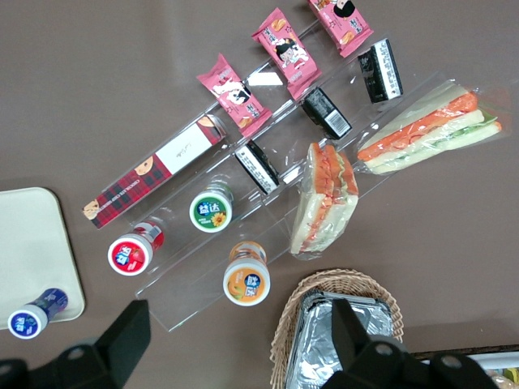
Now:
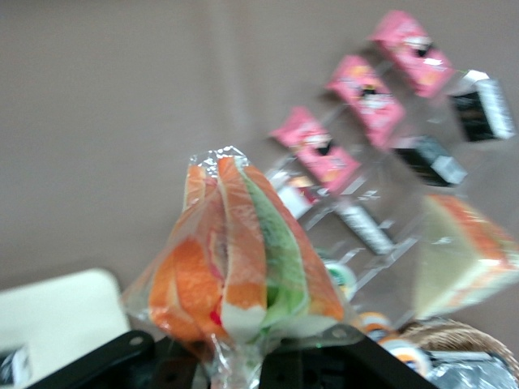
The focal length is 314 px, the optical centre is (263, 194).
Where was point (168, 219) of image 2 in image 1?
[106, 149]
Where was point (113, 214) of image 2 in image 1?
[57, 139]
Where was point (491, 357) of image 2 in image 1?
[376, 302]
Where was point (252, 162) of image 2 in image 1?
[186, 104]
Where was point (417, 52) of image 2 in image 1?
[338, 10]
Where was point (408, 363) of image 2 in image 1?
[253, 277]
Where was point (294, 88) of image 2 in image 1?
[229, 38]
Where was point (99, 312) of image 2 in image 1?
[43, 225]
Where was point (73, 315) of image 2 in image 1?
[20, 225]
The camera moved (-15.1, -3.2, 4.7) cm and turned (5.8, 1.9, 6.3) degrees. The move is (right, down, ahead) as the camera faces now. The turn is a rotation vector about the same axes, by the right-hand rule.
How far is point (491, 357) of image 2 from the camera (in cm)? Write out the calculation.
In image 1: (376, 302)
Lens distortion: small
Corrected for the turn = (376, 302) rotated by (-5.8, -1.9, -6.3) degrees = (382, 324)
Disparity in x = 382 - 491 = -109 px
Pixels from centre = 382 - 263 = 119 px
Depth = (focal length * move right - pixels from centre * move ahead) / disparity = (314 * (-15.1) - 119 * 4.7) / (-109) = (-4741.4 - 559.3) / (-109) = -5300.7 / (-109) = 48.6 cm
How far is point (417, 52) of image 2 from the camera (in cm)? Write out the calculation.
In image 1: (338, 10)
Lens distortion: small
Corrected for the turn = (338, 10) rotated by (-5.8, -1.9, -6.3) degrees = (306, 45)
Disparity in x = 306 - 417 = -111 px
Pixels from centre = 306 - 263 = 43 px
Depth = (focal length * move right - pixels from centre * move ahead) / disparity = (314 * (-15.1) - 43 * 4.7) / (-111) = (-4741.4 - 202.1) / (-111) = -4943.5 / (-111) = 44.5 cm
